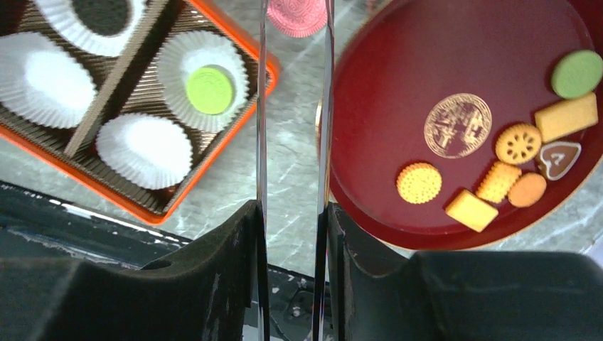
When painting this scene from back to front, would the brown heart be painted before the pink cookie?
yes
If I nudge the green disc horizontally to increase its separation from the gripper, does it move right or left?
right
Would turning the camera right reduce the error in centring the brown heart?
yes
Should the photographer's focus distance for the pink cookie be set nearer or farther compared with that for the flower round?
nearer
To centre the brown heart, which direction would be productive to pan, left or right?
right
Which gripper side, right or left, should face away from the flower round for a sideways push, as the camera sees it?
left
